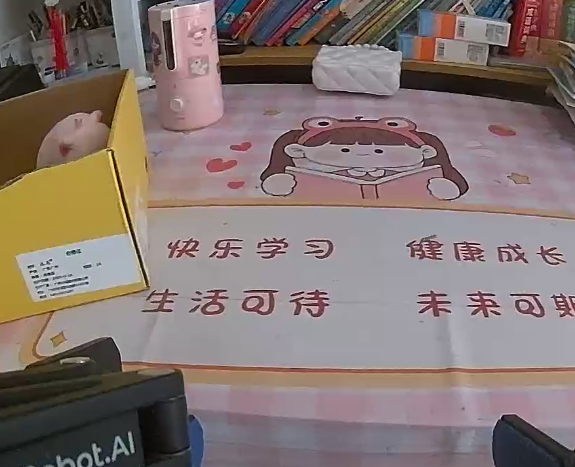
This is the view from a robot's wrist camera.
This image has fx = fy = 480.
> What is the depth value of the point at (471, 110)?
Approx. 65 centimetres
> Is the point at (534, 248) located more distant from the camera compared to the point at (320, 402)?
Yes
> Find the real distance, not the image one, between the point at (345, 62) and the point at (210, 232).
Approx. 37 centimetres
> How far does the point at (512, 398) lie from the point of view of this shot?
Approx. 26 centimetres
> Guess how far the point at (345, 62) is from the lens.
Approx. 66 centimetres
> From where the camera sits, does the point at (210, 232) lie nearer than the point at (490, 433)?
No
